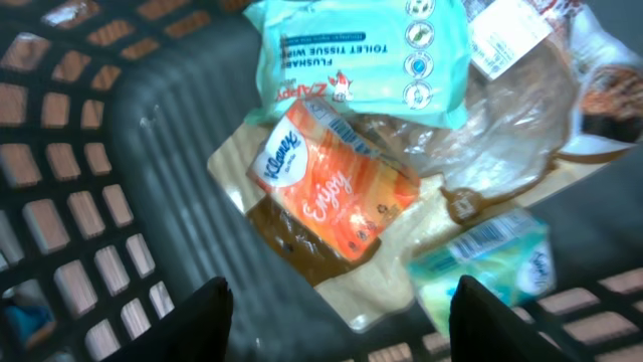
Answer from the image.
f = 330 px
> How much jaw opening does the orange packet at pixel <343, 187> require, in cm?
It's about 5.2 cm across.
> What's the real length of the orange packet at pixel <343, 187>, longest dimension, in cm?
close to 7.2 cm
